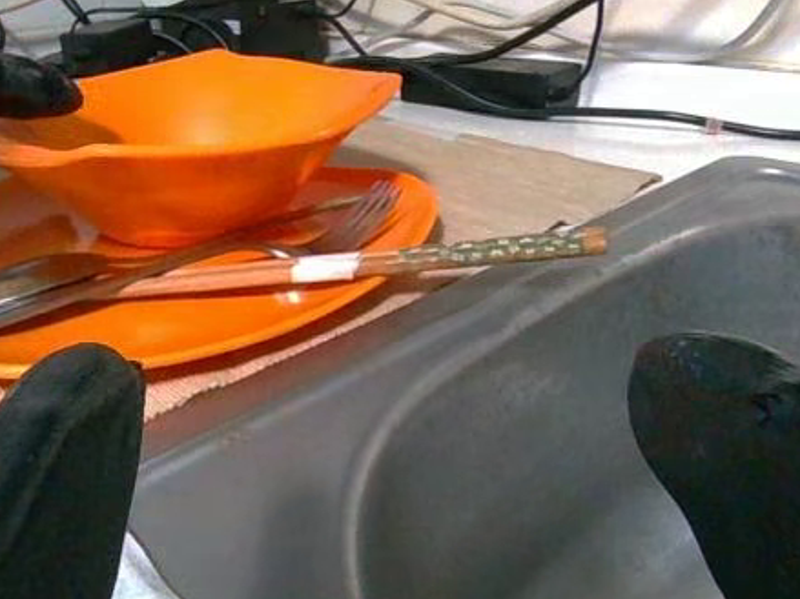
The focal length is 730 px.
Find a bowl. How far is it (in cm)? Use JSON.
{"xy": [181, 150], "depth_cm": 25.2}
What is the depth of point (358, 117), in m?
0.30
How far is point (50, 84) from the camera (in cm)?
34.4
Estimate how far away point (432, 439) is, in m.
0.24
